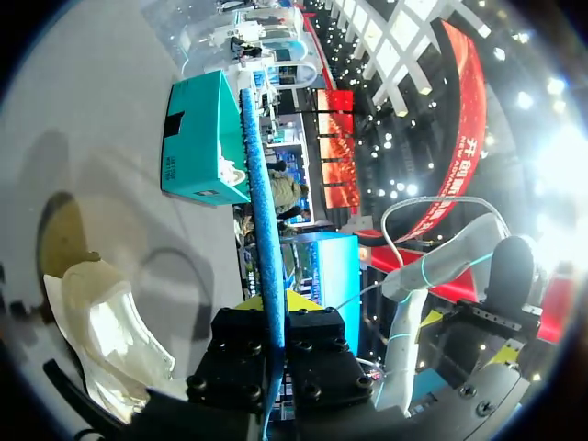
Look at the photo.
**Range to the point at (230, 94) in feet?**
Looks like 1.5 feet.

**I'm trying to tell which is farther from the camera, the point at (410, 239) or the point at (341, 107).**
The point at (341, 107) is the more distant one.

**Give me the depth of the point at (208, 189). Give it in feet.**
1.4 feet, roughly.

